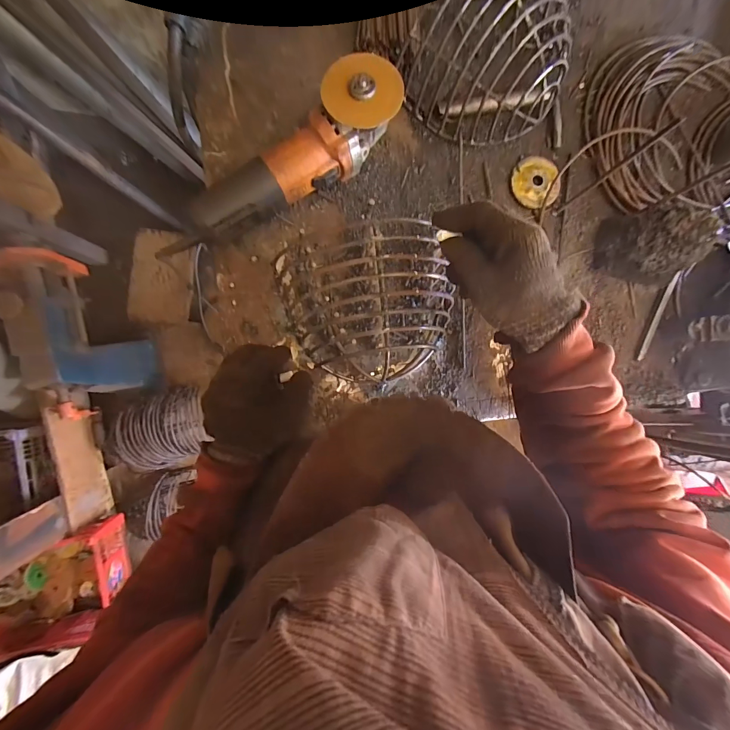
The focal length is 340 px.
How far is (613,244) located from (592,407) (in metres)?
0.31

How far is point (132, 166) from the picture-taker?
1173mm

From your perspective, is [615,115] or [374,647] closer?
[374,647]

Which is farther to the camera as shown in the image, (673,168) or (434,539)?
(673,168)

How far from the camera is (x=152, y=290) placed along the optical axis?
3.649ft

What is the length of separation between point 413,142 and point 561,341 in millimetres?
361

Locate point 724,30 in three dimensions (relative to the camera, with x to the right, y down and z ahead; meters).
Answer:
(0.534, -0.496, 0.502)

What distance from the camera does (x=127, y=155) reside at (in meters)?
1.15

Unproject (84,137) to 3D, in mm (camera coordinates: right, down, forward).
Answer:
(-861, -700, 1042)

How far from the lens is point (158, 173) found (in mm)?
1242

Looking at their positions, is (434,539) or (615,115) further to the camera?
(615,115)

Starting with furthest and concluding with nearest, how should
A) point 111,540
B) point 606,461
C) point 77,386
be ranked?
1. point 111,540
2. point 77,386
3. point 606,461

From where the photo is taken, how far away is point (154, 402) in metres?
1.13

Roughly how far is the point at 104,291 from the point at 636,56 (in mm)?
1469

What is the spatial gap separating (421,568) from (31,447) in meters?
1.28

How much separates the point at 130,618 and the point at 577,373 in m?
0.44

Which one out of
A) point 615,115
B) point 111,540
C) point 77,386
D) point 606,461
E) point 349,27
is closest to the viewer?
point 606,461

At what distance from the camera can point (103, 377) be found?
1.04 meters

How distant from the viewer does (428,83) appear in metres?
0.44

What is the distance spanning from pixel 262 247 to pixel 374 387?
0.24 meters

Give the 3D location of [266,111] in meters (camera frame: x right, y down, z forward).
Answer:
(-0.131, -0.337, 0.449)

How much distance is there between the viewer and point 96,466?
108.4 centimetres

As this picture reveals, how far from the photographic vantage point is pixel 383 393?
476 mm
